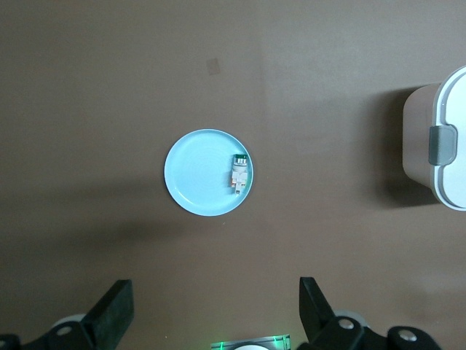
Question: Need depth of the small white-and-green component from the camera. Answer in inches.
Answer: It's 22.4 inches away.

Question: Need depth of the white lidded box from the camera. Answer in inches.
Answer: It's 17.4 inches away.

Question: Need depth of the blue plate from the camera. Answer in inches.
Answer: It's 23.7 inches away.

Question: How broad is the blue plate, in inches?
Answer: 7.3 inches wide.

